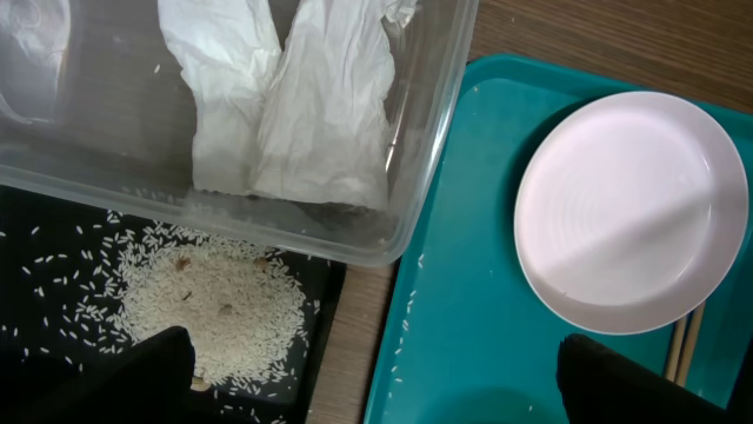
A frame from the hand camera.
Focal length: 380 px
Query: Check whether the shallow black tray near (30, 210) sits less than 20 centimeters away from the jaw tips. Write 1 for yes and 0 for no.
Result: 0
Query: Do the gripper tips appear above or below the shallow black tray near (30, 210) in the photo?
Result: below
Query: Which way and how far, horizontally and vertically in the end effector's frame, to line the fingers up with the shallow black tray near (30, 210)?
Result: 25.5 centimeters to the left, 4.8 centimeters down
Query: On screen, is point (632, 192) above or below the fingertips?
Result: above
